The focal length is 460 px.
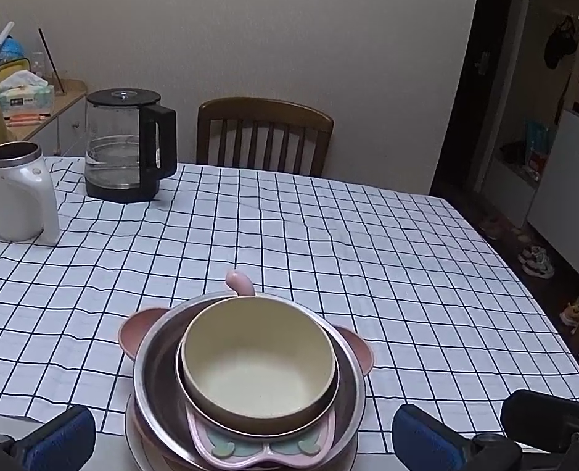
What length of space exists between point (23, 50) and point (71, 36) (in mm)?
178

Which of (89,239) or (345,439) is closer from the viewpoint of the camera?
(345,439)

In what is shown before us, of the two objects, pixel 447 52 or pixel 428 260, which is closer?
pixel 428 260

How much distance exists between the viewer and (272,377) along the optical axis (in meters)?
0.35

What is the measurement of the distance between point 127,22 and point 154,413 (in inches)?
54.56

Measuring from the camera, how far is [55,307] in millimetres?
496

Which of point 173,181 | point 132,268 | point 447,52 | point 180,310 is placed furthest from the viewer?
point 447,52

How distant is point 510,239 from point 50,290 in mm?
2795

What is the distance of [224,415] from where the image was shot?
0.918 feet

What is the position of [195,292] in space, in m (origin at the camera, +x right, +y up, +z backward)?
(-0.119, -0.071, -0.574)

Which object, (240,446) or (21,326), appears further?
(21,326)

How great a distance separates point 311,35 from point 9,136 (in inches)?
40.69

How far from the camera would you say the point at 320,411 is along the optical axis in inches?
11.96

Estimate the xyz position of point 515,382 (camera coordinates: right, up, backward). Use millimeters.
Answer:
(294, -176, -520)

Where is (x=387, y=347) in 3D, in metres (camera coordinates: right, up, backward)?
(0.121, -0.133, -0.542)

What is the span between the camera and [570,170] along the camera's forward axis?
235.5cm

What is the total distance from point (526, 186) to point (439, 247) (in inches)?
94.51

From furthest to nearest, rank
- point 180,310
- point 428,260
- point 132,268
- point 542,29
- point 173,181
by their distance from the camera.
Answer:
point 542,29 → point 173,181 → point 428,260 → point 132,268 → point 180,310

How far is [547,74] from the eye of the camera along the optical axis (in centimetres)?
288.7

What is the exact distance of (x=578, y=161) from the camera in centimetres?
228.0

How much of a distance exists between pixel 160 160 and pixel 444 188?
3.02 m

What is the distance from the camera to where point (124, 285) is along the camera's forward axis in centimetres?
55.5

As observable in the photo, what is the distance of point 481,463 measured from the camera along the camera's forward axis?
0.08 m
